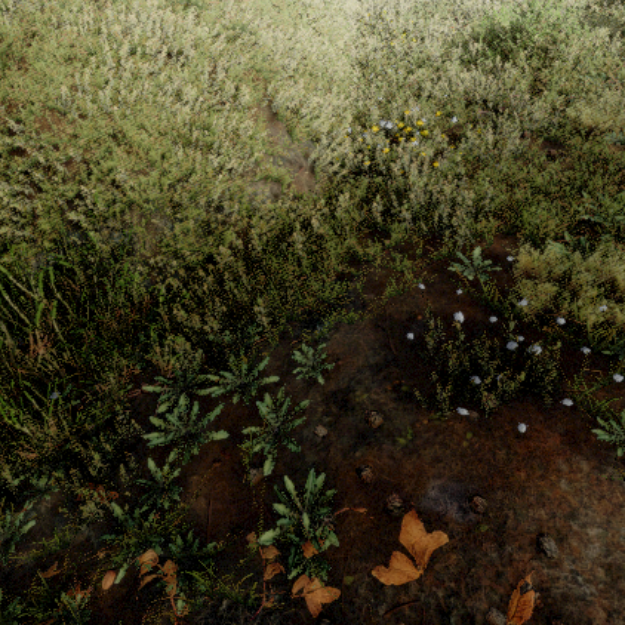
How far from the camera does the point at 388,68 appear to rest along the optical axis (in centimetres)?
445

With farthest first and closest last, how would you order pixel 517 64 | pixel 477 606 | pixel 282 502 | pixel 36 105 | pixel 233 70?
1. pixel 517 64
2. pixel 233 70
3. pixel 36 105
4. pixel 282 502
5. pixel 477 606

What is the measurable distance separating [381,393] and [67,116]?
7.68 ft

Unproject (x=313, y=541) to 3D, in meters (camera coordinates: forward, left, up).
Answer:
(1.58, 0.00, -0.74)

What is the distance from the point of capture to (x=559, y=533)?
1529 millimetres

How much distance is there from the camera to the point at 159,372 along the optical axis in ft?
7.50

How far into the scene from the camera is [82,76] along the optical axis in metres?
2.73

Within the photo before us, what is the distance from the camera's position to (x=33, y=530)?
180cm

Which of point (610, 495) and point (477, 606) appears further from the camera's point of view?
point (610, 495)

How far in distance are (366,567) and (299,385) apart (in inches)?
30.1

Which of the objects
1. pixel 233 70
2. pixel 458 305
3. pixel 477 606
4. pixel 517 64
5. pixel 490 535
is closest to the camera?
pixel 477 606

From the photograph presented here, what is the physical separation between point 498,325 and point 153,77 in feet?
7.74

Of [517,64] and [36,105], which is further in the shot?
[517,64]

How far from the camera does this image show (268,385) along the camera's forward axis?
2.12 meters

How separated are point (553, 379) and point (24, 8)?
353cm

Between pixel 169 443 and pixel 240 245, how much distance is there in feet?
3.93

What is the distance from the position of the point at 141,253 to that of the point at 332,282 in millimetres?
1102

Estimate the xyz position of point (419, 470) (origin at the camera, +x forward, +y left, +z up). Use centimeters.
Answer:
(174, -37, -55)

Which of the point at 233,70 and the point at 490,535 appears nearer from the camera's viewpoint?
the point at 490,535

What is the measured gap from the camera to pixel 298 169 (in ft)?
10.4

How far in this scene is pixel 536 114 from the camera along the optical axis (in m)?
3.41

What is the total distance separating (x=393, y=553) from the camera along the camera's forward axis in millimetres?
1520

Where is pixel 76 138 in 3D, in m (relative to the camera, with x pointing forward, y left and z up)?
(2.59, 1.36, 1.00)
